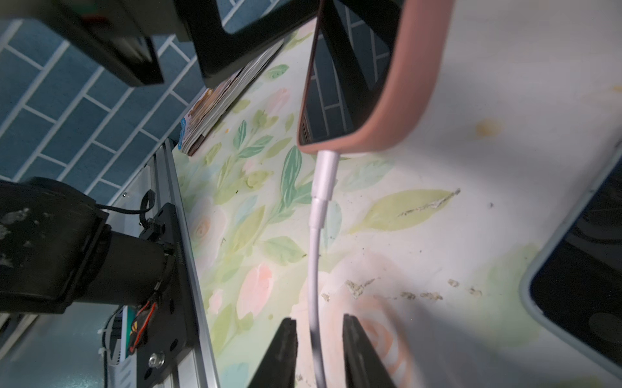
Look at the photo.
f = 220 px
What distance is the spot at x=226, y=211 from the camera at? Roughly 0.246 m from the viewpoint.
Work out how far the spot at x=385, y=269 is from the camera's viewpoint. 0.134 m or so.
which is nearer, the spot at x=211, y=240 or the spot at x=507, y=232 Should be the spot at x=507, y=232.
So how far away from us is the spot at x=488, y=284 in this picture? Roughly 0.107 m from the viewpoint.
